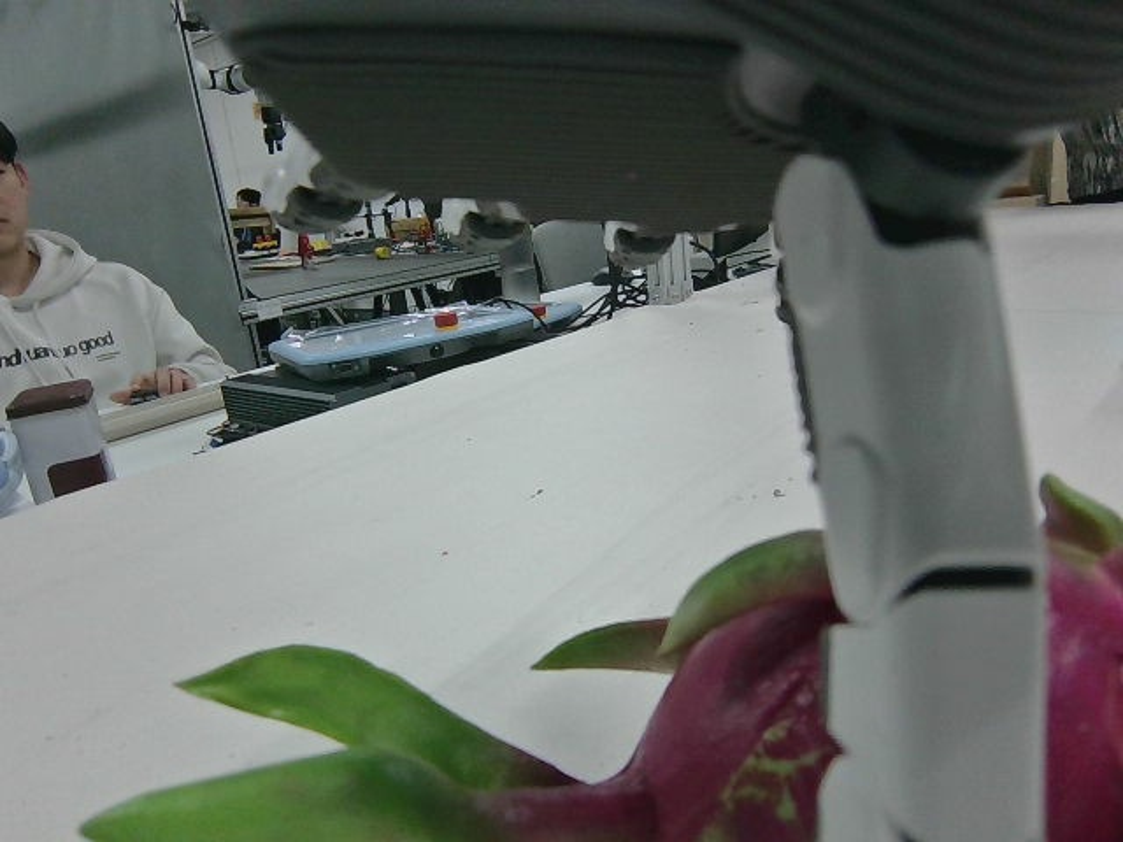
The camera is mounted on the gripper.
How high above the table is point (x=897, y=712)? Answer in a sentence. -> Its height is 131 millimetres.
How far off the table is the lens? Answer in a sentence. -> It's 181 millimetres up.
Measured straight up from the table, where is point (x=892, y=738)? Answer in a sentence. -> It's 129 millimetres up.
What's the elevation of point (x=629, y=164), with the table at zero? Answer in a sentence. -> It's 181 millimetres up.
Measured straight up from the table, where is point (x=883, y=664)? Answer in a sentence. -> Its height is 135 millimetres.
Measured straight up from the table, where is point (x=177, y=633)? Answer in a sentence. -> Its height is 0 millimetres.
